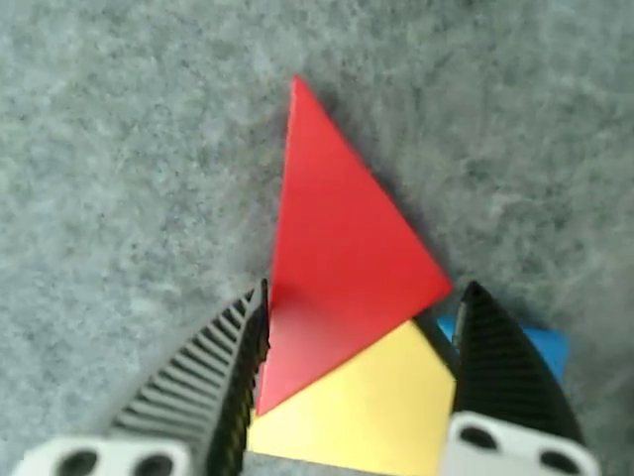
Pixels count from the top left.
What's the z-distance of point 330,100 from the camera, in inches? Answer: roughly 4.3 inches
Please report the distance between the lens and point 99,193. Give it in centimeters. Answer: roughly 11.8 centimeters
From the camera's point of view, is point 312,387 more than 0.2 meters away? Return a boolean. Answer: false
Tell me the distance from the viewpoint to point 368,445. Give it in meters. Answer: roughly 0.132 meters
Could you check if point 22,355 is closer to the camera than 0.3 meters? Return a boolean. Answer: true
